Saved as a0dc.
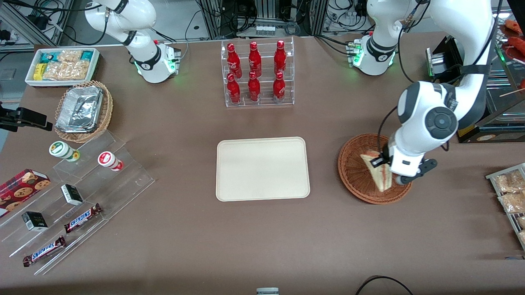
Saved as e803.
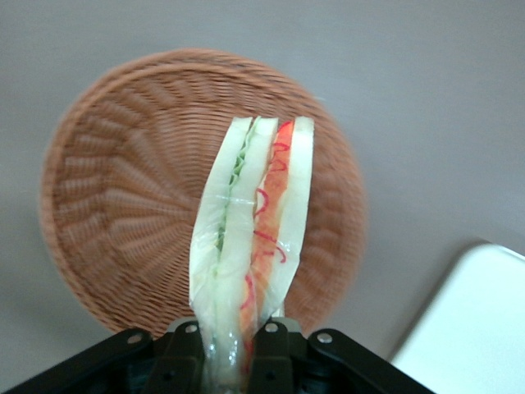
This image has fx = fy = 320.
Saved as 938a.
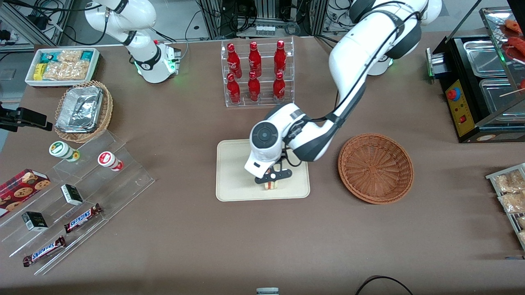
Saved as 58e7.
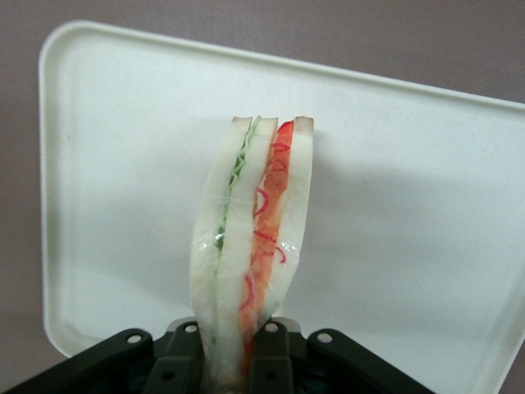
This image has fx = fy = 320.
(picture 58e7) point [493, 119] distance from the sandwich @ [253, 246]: 19.3 centimeters
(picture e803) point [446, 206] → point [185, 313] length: 29.8 centimeters
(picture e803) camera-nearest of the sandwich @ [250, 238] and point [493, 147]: the sandwich @ [250, 238]
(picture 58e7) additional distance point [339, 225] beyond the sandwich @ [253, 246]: 9.9 centimeters
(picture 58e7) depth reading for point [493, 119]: 21.4 centimeters
